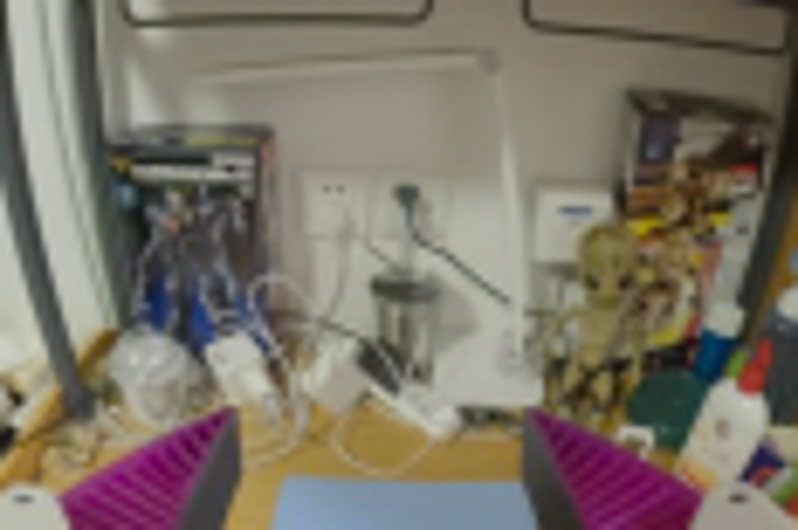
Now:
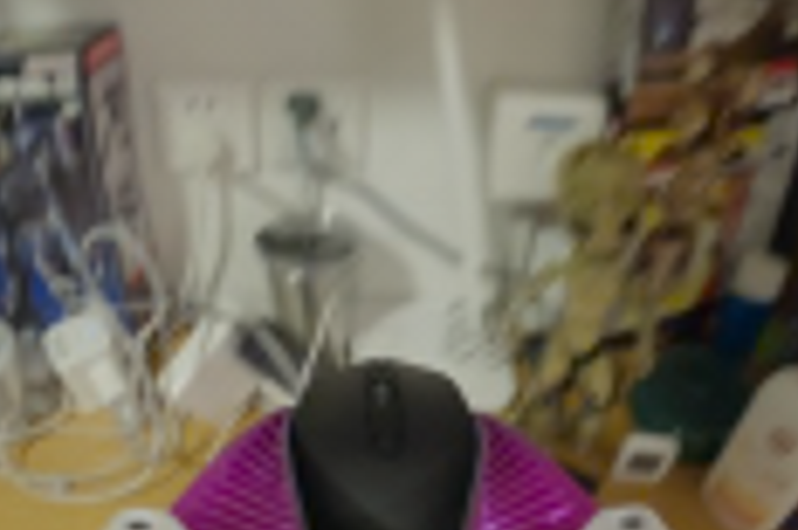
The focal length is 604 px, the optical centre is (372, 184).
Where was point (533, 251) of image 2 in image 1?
[561, 298]
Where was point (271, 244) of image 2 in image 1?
[380, 289]
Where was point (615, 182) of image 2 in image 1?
[615, 253]
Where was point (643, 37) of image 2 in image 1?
[639, 153]
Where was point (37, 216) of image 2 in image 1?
[206, 264]
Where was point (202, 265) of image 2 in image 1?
[323, 300]
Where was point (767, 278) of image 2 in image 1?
[731, 321]
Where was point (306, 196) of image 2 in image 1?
[405, 256]
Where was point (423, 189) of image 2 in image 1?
[485, 252]
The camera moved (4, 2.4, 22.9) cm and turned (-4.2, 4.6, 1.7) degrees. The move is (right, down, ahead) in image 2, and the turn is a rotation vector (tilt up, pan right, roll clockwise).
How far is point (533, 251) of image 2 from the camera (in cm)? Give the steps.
In image 1: (561, 298)
Lens distortion: too large to triangulate
Depth ≈ 57.1 cm
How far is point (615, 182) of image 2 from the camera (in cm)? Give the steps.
In image 1: (615, 253)
Lens distortion: too large to triangulate
Depth ≈ 40.5 cm
